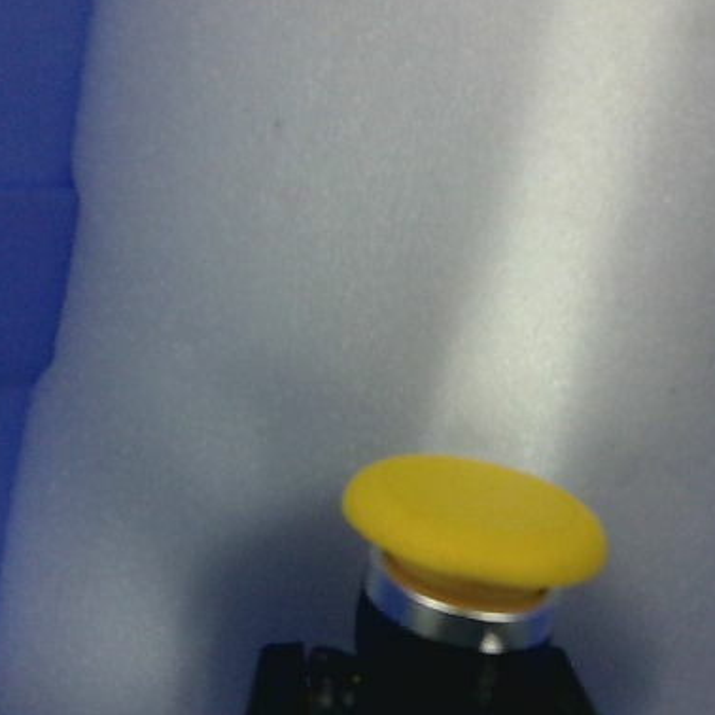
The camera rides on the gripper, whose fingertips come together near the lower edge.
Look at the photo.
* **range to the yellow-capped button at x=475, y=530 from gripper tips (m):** 0.046
